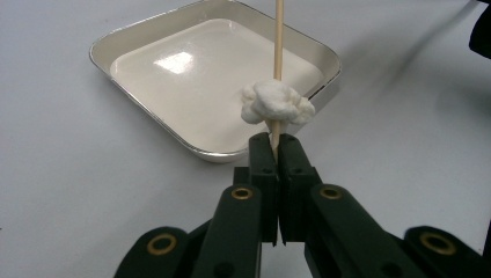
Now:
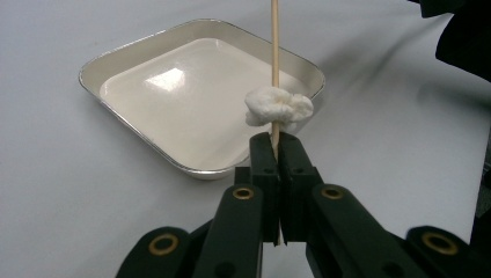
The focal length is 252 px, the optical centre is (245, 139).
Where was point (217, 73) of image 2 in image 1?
[229, 55]
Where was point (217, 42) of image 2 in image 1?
[230, 23]
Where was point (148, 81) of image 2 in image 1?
[159, 61]
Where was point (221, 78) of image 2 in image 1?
[234, 60]
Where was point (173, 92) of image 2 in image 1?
[184, 72]
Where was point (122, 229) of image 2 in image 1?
[131, 208]
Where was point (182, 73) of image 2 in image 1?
[194, 54]
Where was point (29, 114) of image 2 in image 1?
[39, 89]
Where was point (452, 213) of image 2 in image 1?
[468, 208]
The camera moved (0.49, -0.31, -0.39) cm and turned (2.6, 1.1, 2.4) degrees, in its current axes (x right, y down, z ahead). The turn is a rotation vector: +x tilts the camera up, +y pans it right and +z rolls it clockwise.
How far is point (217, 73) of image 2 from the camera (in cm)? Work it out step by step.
Match in image 1: (229, 55)
Lens distortion: small
Without the rotation = (229, 55) rotated by (-2.6, -1.1, -2.4) degrees = (221, 68)
Disparity in y = 68 - 73 = -5 px, too small to triangulate
Depth ~ 22.5 cm
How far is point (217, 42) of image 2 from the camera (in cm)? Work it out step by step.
Match in image 1: (230, 23)
Lens distortion: small
Without the rotation = (230, 23) rotated by (-2.6, -1.1, -2.4) degrees = (221, 37)
Disparity in y = 37 - 42 = -5 px, too small to triangulate
Depth ~ 26.1 cm
